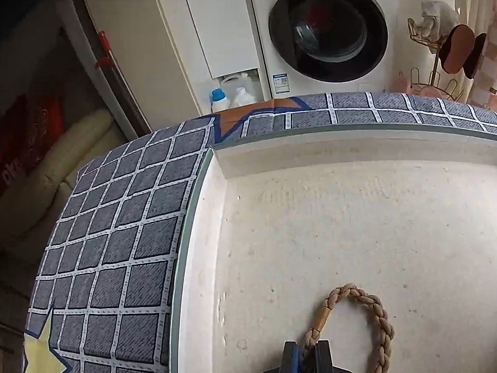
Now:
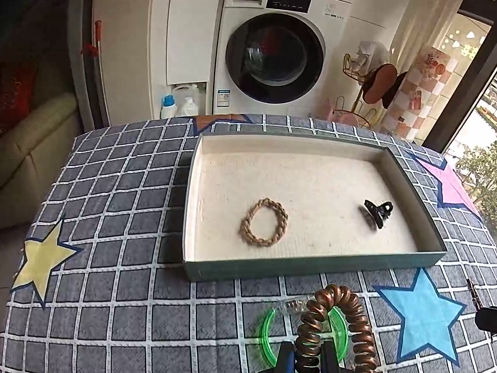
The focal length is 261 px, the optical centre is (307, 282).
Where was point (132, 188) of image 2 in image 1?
[121, 260]
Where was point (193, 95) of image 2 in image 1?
[245, 84]
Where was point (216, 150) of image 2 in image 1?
[248, 169]
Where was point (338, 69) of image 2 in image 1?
[402, 37]
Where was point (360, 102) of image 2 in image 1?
[438, 73]
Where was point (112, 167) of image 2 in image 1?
[103, 219]
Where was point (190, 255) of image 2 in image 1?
out of view
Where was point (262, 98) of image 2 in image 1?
[325, 77]
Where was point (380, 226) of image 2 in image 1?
out of view
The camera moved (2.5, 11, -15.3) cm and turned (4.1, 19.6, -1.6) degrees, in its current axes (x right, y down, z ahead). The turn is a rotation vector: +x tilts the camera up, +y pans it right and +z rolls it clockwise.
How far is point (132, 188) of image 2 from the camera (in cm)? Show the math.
Match in image 1: (121, 260)
Lens distortion: too large to triangulate
Depth by eye ≈ 26.6 cm
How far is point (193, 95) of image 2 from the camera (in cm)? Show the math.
Match in image 1: (245, 84)
Lens distortion: too large to triangulate
Depth by eye ≈ 102.7 cm
